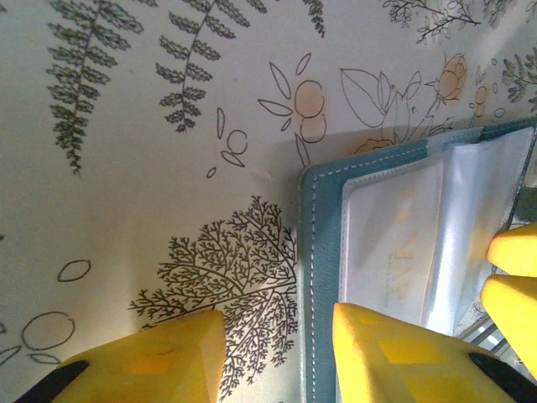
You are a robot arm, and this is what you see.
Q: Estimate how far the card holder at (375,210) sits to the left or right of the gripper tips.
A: Right by 1.2 inches.
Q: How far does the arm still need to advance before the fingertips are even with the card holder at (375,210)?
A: Roughly 0.9 inches.
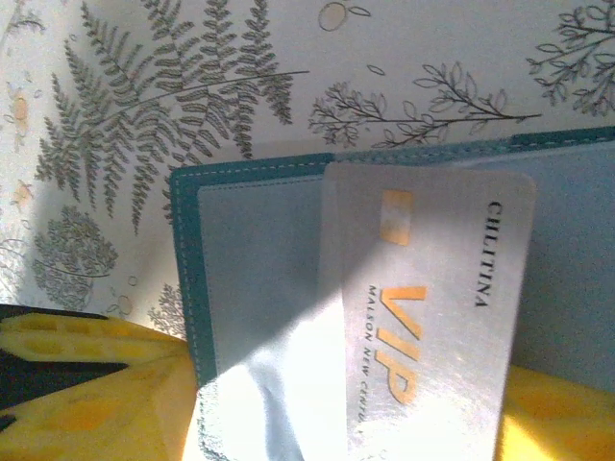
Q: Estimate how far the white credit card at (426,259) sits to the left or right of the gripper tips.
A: Right by 0.8 inches.
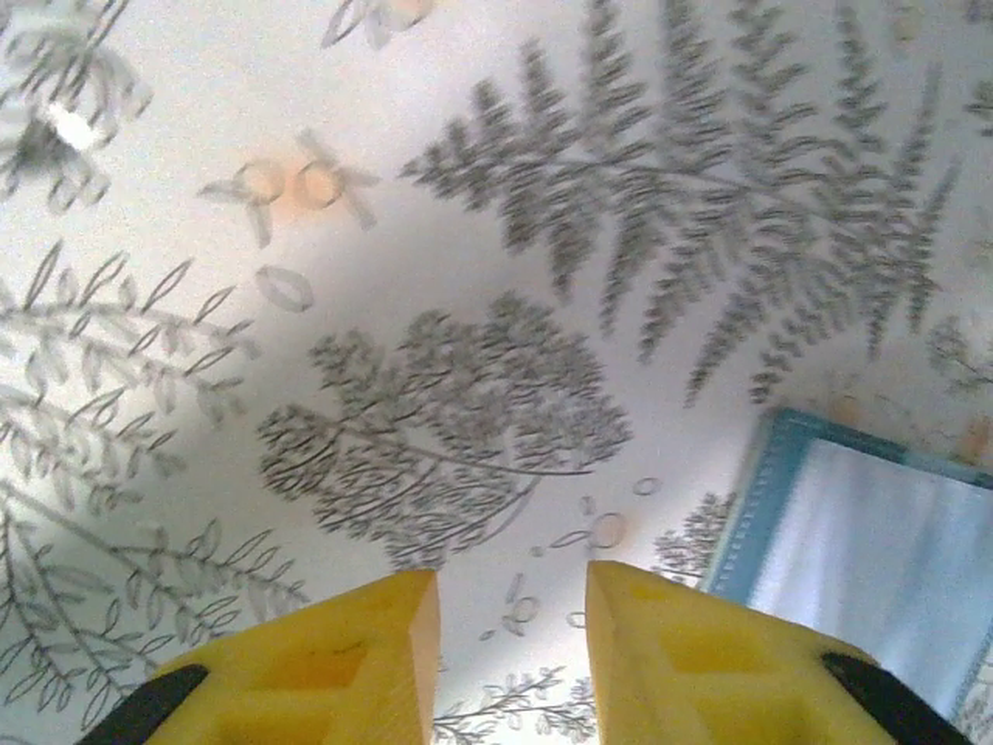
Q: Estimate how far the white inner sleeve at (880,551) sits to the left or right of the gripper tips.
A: Right by 4.2 inches.
